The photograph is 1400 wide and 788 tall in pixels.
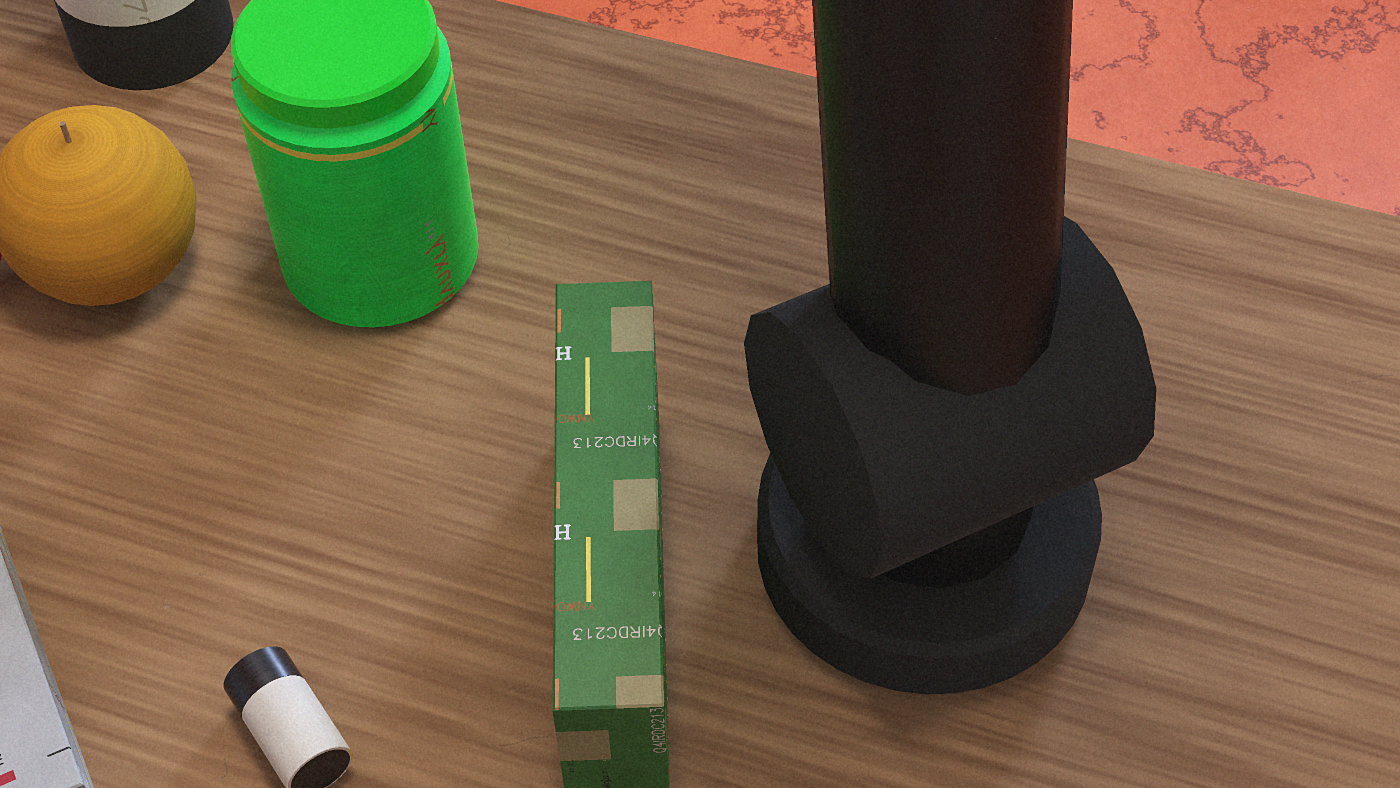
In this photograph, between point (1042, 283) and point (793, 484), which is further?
point (793, 484)

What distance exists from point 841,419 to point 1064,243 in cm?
10.1

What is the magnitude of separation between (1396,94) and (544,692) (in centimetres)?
134.9

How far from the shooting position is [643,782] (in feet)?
2.314

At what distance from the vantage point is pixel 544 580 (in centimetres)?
79.4

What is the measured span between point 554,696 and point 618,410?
0.115 meters

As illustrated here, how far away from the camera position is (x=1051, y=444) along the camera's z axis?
68.0 centimetres

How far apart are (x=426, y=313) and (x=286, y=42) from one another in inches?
5.39

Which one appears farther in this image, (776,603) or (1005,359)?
(776,603)

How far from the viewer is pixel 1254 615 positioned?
30.74 inches

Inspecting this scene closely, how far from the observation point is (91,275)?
83.3 centimetres

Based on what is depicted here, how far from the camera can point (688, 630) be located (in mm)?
780

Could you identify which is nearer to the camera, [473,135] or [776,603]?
[776,603]

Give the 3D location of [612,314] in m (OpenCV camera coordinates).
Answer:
(-0.032, -0.029, 0.757)

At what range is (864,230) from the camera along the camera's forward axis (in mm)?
629

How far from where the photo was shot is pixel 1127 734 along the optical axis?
0.752 m

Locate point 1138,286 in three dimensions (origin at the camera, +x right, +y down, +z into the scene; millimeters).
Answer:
(186, -46, 877)
